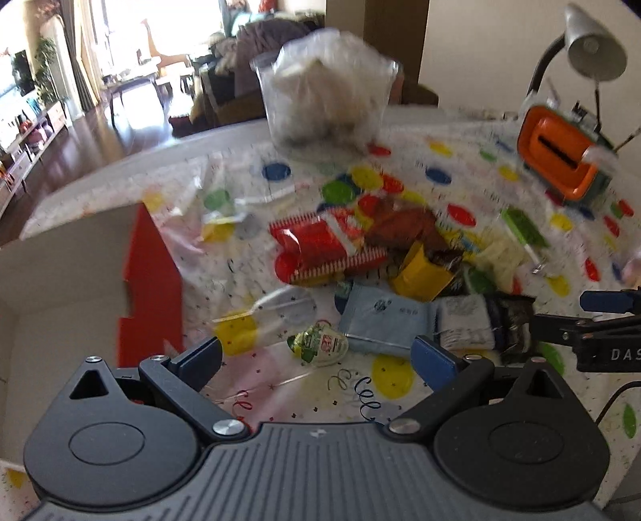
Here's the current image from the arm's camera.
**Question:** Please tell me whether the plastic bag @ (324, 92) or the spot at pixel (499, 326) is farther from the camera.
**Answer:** plastic bag @ (324, 92)

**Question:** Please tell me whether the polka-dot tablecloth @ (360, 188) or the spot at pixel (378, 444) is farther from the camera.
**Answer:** polka-dot tablecloth @ (360, 188)

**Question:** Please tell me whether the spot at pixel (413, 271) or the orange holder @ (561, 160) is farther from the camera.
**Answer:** orange holder @ (561, 160)

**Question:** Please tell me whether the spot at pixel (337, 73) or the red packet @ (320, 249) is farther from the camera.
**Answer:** spot at pixel (337, 73)

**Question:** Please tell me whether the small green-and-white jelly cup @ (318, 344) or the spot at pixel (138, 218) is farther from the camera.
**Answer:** small green-and-white jelly cup @ (318, 344)

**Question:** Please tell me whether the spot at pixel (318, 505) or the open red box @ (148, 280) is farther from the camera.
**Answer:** open red box @ (148, 280)

